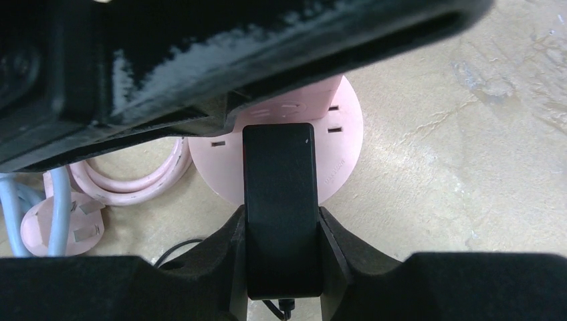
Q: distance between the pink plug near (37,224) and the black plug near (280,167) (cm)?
Looks like 13.3 cm.

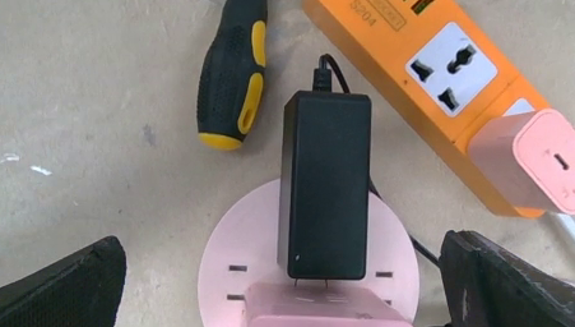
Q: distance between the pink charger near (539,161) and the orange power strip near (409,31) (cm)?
Looks like 8.5 cm.

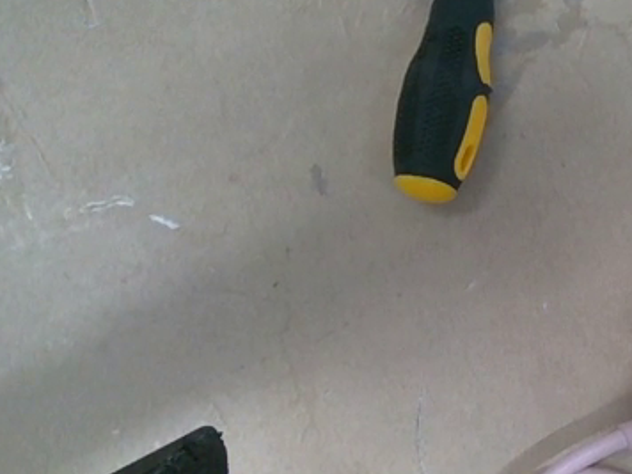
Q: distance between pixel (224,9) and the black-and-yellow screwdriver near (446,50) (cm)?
Looks like 8.0 cm.

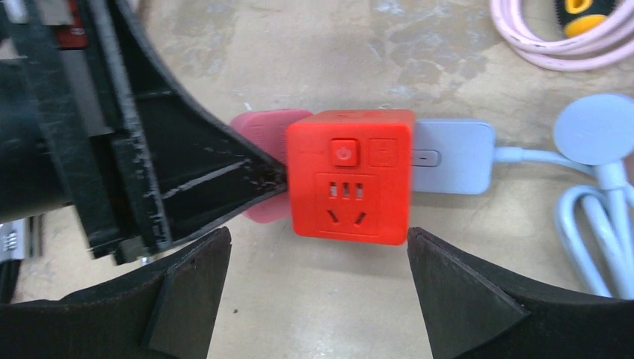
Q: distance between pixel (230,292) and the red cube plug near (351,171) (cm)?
Looks like 16.8 cm.

